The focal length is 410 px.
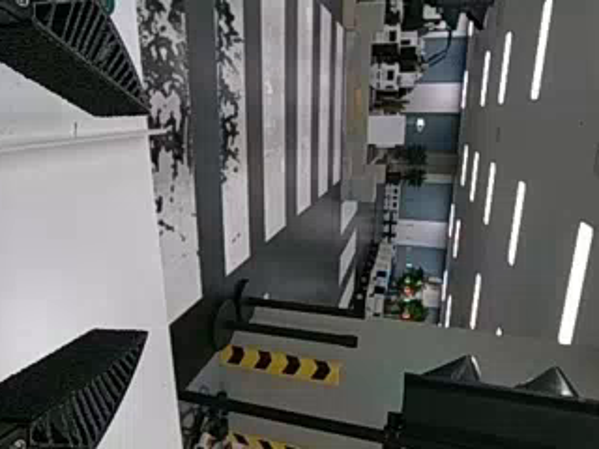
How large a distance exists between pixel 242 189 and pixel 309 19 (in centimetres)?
233.9

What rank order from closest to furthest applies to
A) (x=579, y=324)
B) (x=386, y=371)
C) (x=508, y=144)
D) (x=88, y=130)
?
(x=88, y=130)
(x=386, y=371)
(x=579, y=324)
(x=508, y=144)

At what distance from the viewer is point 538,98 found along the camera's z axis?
17.936ft

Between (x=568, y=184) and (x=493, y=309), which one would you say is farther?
(x=493, y=309)

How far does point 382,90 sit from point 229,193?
796.5cm

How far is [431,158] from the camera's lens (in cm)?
1416.2

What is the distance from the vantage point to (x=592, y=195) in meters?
3.603

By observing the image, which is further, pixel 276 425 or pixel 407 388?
pixel 276 425

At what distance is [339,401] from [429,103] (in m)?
13.229

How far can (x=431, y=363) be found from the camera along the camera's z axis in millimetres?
2619

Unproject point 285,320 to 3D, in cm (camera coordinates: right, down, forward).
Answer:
(-11.2, 76.3, 321.5)

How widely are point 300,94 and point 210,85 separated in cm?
186.4

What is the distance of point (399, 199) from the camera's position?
1466.0 centimetres

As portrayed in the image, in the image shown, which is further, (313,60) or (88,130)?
(313,60)

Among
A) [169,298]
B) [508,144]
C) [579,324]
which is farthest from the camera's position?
[508,144]

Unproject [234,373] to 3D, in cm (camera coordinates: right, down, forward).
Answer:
(-43.8, 100.9, 274.2)

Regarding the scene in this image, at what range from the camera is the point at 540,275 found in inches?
189.37

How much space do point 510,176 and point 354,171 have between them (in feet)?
8.281

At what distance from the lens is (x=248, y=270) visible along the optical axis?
10.011 ft

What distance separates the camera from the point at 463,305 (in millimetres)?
9707

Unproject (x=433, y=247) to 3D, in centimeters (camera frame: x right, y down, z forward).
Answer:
(478.9, 84.0, 1460.3)

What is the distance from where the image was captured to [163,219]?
1.958 metres

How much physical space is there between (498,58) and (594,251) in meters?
6.286
